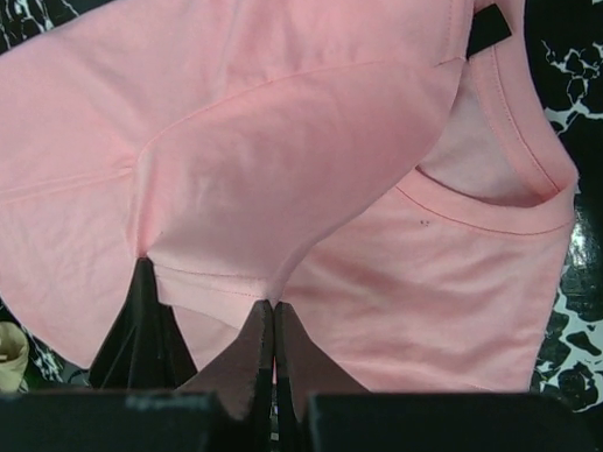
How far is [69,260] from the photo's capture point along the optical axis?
45.1 cm

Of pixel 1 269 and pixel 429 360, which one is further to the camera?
pixel 1 269

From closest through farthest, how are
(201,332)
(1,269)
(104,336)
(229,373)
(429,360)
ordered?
(229,373) → (429,360) → (201,332) → (104,336) → (1,269)

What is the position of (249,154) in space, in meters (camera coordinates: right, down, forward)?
(-0.027, -0.036, 0.230)

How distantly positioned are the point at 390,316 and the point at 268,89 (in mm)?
159

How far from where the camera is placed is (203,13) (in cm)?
26.7

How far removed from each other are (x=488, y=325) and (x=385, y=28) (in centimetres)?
17.1

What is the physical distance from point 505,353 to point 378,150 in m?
0.144

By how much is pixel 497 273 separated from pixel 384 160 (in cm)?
9.1

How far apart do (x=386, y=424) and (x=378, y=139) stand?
20.1 cm

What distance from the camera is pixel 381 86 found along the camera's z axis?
0.734 feet

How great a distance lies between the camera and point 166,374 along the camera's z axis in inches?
9.26

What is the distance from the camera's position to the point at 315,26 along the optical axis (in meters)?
0.235

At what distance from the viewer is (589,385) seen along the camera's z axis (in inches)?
10.03

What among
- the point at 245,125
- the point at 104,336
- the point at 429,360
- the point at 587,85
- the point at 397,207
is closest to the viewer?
the point at 587,85

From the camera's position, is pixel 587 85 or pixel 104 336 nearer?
pixel 587 85

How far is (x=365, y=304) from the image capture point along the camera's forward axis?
0.991ft

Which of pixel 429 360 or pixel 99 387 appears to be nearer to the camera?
pixel 99 387

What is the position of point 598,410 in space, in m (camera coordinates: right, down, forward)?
(0.168, 0.104, 0.258)

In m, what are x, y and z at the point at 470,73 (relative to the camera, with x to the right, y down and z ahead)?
(0.079, -0.071, 0.220)

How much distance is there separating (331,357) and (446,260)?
119 mm

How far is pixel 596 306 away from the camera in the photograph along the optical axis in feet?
0.778

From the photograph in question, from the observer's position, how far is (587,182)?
0.218 meters
